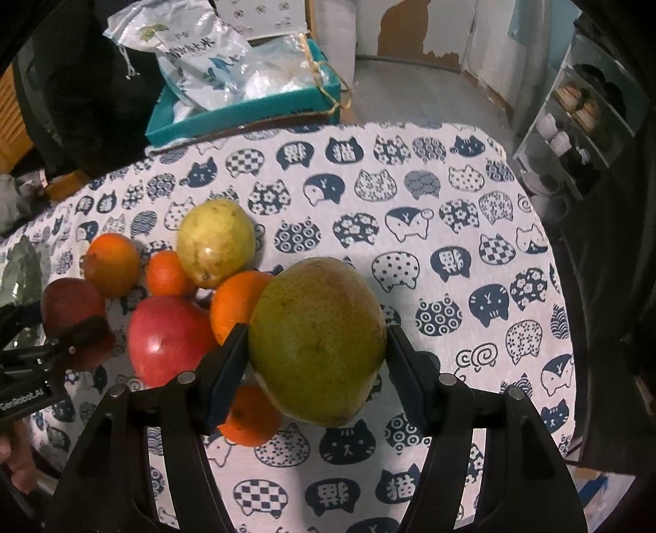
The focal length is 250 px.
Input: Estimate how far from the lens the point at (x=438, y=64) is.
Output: 105.6 cm, roughly.
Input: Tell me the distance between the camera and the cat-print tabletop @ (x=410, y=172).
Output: Roughly 23.6 cm.
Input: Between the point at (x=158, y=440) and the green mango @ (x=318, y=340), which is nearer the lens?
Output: It looks like the green mango @ (x=318, y=340) is nearer.
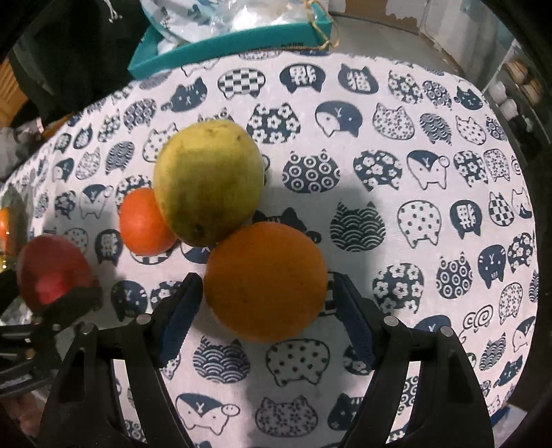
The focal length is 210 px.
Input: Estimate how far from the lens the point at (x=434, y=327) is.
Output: 10.3 cm, roughly.
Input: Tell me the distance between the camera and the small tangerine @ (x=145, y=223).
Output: Roughly 10.9 cm.
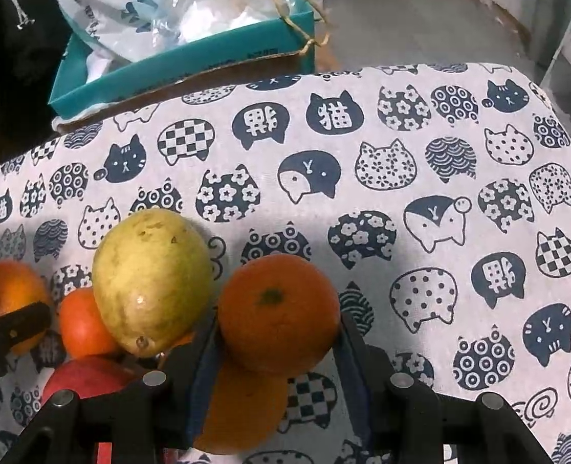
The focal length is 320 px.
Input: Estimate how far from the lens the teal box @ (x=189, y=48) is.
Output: 30.1 cm, roughly.
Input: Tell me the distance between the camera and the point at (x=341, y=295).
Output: Roughly 17.3 cm.
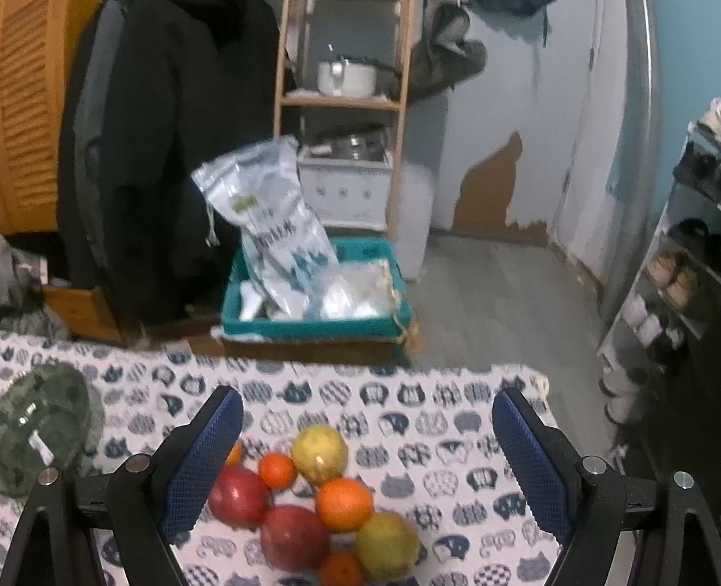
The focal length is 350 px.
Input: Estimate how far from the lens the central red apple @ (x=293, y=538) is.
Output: 25.9 cm, roughly.
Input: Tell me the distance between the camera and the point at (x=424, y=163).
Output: Roughly 109.3 cm.
